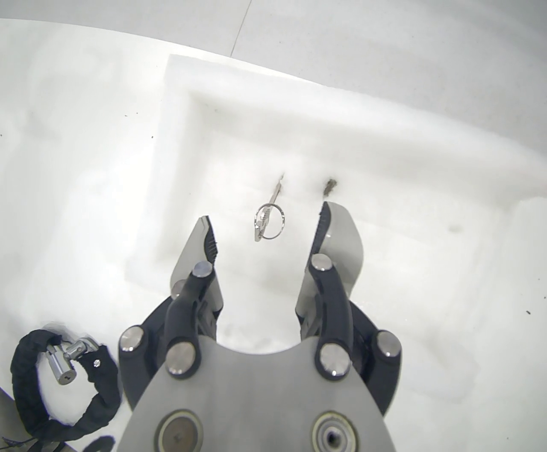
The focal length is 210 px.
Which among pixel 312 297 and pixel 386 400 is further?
pixel 312 297

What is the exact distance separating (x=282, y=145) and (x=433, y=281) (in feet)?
0.499

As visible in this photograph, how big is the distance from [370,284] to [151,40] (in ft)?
0.926

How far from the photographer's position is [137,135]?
0.190m

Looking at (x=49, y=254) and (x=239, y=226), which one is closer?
(x=239, y=226)

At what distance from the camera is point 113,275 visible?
216 millimetres

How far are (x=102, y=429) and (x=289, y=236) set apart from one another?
1.312ft

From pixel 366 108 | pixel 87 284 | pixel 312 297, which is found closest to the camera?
pixel 312 297

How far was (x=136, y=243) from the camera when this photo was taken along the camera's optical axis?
202 millimetres

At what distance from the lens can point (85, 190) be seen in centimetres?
20.7

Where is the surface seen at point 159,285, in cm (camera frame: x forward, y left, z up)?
(20.5, 10.8, -6.8)

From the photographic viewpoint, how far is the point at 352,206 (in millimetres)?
150

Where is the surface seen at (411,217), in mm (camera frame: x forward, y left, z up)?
(143, -105, 0)

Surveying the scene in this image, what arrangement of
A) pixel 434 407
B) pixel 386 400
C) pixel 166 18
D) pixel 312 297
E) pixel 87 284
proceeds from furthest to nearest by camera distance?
1. pixel 166 18
2. pixel 87 284
3. pixel 434 407
4. pixel 312 297
5. pixel 386 400

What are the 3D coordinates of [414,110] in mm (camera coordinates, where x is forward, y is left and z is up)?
(105, -81, 58)

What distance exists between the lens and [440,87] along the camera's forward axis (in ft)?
2.113

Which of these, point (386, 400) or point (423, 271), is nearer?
point (386, 400)

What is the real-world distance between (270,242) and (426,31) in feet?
3.206

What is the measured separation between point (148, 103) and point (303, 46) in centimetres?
75.2

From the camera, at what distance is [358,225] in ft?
0.498

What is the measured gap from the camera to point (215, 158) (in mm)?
171

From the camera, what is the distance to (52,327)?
0.243m

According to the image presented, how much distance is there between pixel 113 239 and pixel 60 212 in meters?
0.075
